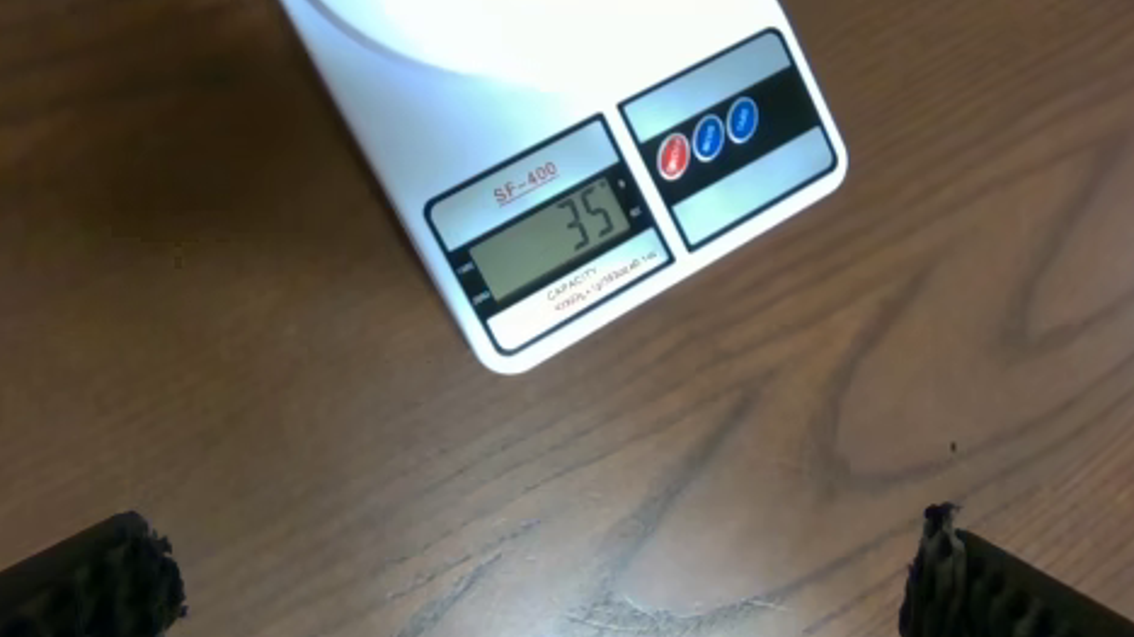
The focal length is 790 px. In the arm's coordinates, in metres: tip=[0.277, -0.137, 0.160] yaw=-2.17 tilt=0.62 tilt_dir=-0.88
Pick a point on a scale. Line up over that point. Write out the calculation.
Scale: pixel (585, 112)
Where the gripper would land: (443, 468)
Offset right in the picture ≈ 0.041 m
Offset up in the picture ≈ 0.115 m
Picture right, in the arm's axes = (cos(yaw), sin(yaw)) = (cos(-2.17), sin(-2.17)) = (-0.564, -0.826)
Picture up, in the arm's axes = (-sin(yaw), cos(yaw)) = (0.826, -0.564)
Move = offset right × picture right + offset up × picture up = 0.041 × (-0.564, -0.826) + 0.115 × (0.826, -0.564) = (0.072, -0.099) m
Goal = tip + move = (0.277, -0.137) + (0.072, -0.099) = (0.349, -0.236) m
Distance to move = √(0.072² + (-0.099)²) = 0.122 m
Lined up to begin with (within 0.02 m)? 0.122 ≥ 0.02, so no
